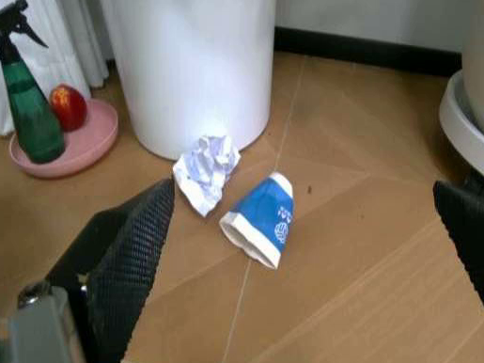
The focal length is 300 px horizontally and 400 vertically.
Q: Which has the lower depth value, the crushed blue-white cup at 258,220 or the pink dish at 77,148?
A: the crushed blue-white cup
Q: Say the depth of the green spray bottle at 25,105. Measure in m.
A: 0.585m
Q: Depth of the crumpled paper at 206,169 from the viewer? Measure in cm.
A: 57.6cm
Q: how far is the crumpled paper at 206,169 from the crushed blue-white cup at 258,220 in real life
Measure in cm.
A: 13.8cm
